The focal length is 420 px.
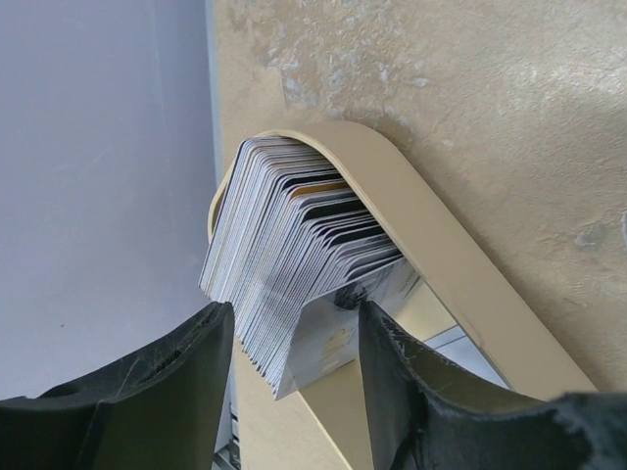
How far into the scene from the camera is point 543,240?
14.3cm

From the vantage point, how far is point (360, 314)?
0.484 feet

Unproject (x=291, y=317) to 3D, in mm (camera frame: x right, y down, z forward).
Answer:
(-8, 30, 150)

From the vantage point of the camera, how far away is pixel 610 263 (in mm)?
131

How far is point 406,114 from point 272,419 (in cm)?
24.6

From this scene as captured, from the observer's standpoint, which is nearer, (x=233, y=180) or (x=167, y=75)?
(x=233, y=180)

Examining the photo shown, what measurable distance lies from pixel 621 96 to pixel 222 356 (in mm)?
137

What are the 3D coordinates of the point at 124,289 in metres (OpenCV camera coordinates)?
(-0.130, 0.037, 0.290)

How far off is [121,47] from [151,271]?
0.146 metres

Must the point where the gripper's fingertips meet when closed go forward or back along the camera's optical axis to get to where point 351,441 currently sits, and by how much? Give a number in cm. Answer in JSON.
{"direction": "forward", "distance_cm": 4.3}

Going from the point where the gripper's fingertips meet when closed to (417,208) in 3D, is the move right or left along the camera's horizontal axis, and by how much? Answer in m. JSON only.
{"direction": "right", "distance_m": 0.042}

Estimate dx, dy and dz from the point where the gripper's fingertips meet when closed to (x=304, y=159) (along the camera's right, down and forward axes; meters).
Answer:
(0.003, -0.053, 0.001)

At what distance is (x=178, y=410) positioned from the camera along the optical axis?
3.42 inches

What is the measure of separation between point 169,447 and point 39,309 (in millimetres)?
217

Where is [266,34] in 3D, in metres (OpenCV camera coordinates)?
(-0.021, -0.092, 0.194)

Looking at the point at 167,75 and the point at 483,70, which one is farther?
the point at 167,75

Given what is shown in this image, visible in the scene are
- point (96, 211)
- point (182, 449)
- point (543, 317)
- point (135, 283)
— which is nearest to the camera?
point (182, 449)

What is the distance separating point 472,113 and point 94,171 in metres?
0.212

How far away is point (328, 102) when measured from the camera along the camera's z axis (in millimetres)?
184

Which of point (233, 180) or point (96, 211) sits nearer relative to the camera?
point (233, 180)

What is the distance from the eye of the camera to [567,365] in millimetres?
138

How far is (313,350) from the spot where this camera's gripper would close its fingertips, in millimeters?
29

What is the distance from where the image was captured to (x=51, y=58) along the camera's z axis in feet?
0.700

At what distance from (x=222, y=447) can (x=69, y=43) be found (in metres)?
0.380

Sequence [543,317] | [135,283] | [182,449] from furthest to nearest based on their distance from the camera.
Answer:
[135,283] → [543,317] → [182,449]

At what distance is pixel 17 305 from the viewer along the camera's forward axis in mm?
241

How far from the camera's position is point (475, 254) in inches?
5.73
